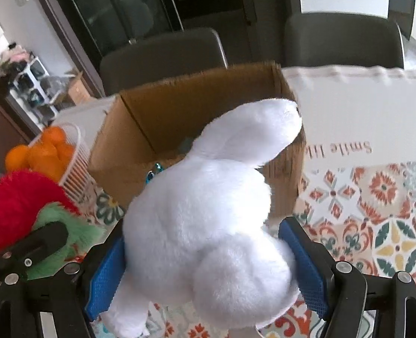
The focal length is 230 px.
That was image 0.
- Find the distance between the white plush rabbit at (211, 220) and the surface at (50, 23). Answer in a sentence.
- They're about 71 inches apart.
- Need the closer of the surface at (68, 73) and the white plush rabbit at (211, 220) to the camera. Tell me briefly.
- Should be the white plush rabbit at (211, 220).
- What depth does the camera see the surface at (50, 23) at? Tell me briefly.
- About 43 inches.
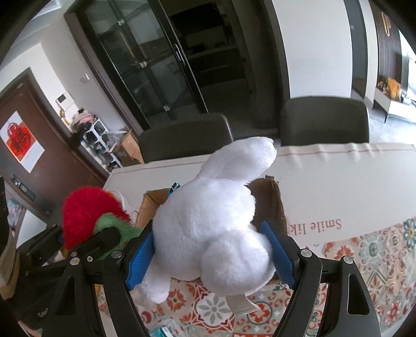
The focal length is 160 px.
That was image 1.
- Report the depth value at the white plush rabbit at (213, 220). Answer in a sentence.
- It's roughly 3 inches from the lens.
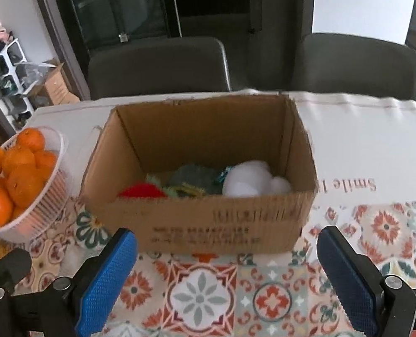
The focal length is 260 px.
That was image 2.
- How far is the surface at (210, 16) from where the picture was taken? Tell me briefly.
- Roughly 111 inches.
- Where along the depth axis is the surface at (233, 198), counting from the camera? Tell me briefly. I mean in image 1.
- Roughly 4 inches.
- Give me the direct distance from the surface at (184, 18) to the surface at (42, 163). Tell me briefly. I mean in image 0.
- Just about 124 inches.
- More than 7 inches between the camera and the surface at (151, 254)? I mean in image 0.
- No.
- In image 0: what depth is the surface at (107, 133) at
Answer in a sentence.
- I'd estimate 11 inches.
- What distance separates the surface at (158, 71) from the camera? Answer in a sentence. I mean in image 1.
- I'd say 43 inches.
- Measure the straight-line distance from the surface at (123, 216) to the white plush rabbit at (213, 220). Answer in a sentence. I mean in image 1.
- It's about 4 inches.
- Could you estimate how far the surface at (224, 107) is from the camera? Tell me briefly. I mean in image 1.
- Looks like 84 inches.
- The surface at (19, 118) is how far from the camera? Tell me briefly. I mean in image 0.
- Estimated at 57 inches.
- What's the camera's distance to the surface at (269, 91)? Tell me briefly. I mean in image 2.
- Looks like 69 inches.
